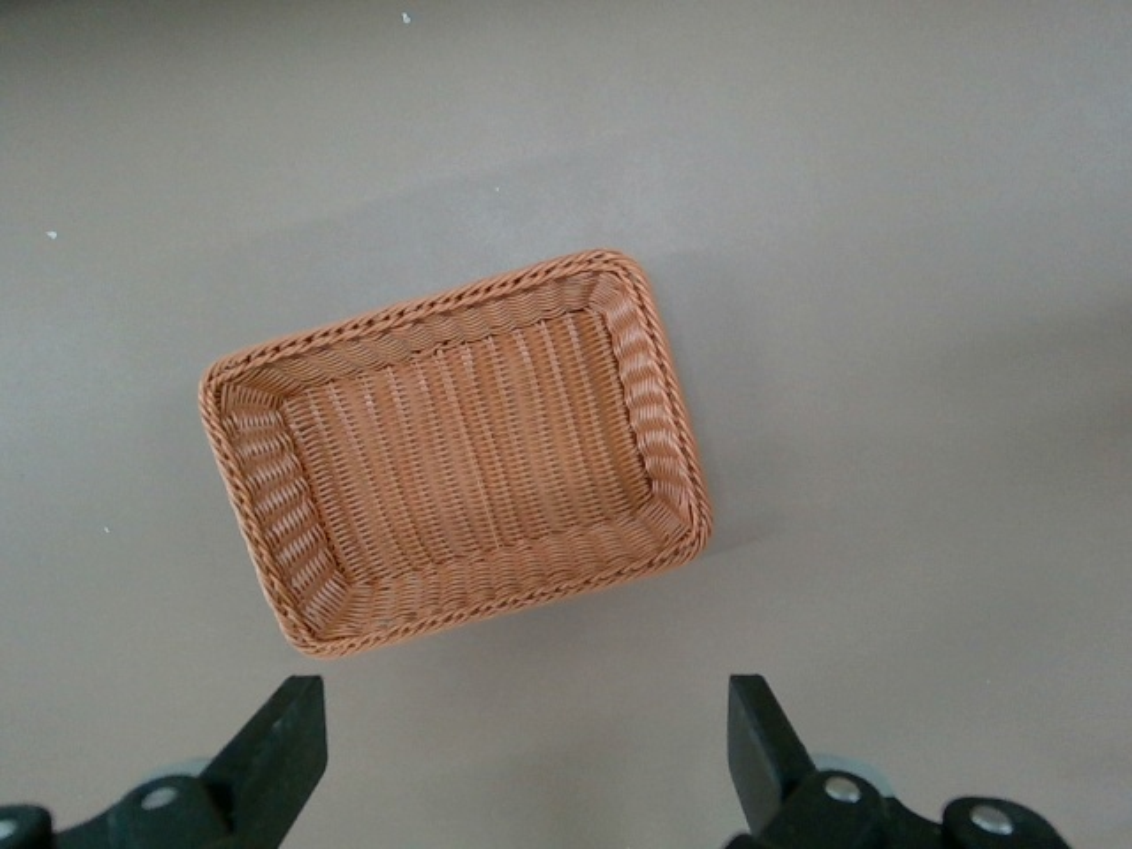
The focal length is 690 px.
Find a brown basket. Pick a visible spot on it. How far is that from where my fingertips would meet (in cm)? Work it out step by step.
Where the fingertips would meet: at (528, 691), depth ≈ 16.4 cm
Brown basket: at (473, 451), depth ≈ 56.1 cm
Ahead = object depth - fingertip depth = 56.1 - 16.4 = 39.7 cm
Right of the fingertips ≈ -7.0 cm
Down from the fingertips ≈ -4.6 cm
Total distance = sqrt(ahead^2 + right^2 + down^2) = sqrt(39.7^2 + (-7.0)^2 + (-4.6)^2) = 40.6 cm
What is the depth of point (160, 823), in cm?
9.7
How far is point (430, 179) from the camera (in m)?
0.537
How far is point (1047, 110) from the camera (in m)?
0.533
